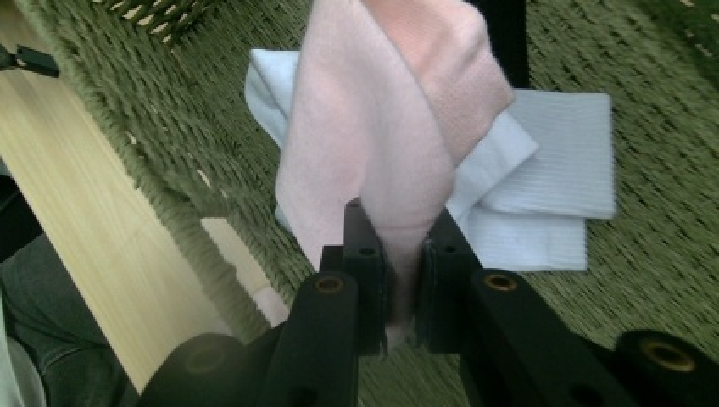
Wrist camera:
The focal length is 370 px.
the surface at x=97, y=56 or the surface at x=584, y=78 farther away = the surface at x=584, y=78
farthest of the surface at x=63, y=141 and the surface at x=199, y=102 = the surface at x=63, y=141
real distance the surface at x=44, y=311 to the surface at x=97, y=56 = 35.3 cm
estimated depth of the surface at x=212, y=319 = 26.2 cm
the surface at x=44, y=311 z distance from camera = 38.3 cm
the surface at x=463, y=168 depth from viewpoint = 19.4 cm
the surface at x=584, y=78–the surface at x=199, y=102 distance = 23.9 cm
